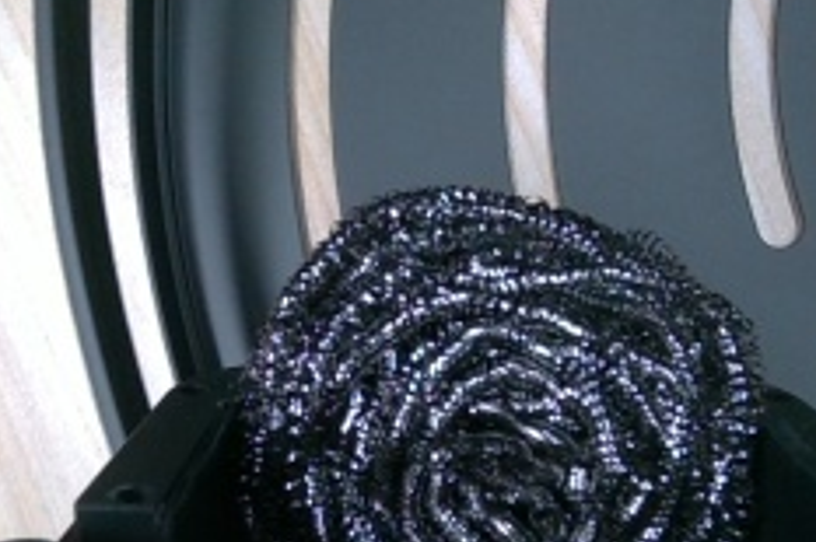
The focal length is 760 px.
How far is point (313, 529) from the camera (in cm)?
6.7
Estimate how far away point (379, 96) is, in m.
0.143
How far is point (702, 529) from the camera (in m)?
0.065
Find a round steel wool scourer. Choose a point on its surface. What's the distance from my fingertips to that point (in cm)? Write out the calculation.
Where the fingertips would meet: pixel (458, 407), depth: about 11.2 cm
Round steel wool scourer: pixel (499, 396), depth: about 6.5 cm
Ahead = object depth - fingertip depth = 6.5 - 11.2 = -4.7 cm
Right of the fingertips: about 0.0 cm
Down from the fingertips: about -0.4 cm
Distance = sqrt(ahead^2 + right^2 + down^2) = sqrt((-4.7)^2 + 0.0^2 + (-0.4)^2) = 4.7 cm
